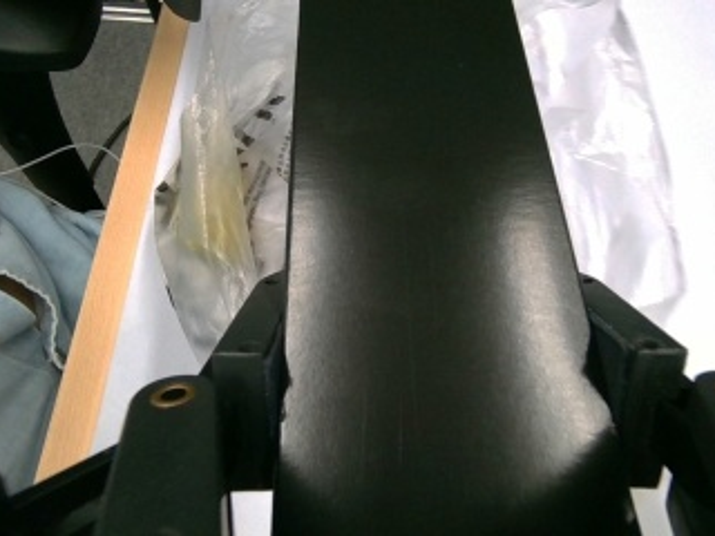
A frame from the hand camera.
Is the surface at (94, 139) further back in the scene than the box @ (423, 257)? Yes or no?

yes

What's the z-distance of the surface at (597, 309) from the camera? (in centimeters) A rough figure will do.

8

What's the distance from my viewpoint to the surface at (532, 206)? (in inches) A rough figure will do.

4

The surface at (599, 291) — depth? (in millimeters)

88

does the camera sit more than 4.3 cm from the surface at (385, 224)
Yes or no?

yes

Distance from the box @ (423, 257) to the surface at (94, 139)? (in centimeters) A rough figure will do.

124

